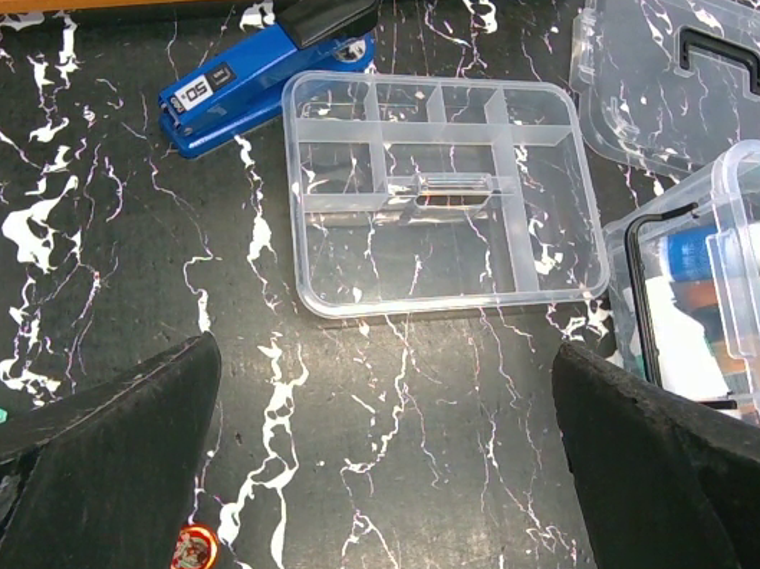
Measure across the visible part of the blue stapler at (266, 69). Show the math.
True span ≈ 14.8 cm
Edges: (161, 126), (377, 10)
Span in the image = √((377 - 161)² + (126 - 10)²) = 245 px
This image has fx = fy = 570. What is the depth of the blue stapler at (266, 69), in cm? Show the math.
Distance from the camera = focal length × true span / span in the image = 570 × 14.8 / 245 = 34.4 cm
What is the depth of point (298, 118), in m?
0.343
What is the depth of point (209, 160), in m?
0.346
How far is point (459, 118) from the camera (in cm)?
39.1
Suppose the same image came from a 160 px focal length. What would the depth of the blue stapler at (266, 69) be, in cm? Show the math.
Distance from the camera = focal length × true span / span in the image = 160 × 14.8 / 245 = 9.7 cm
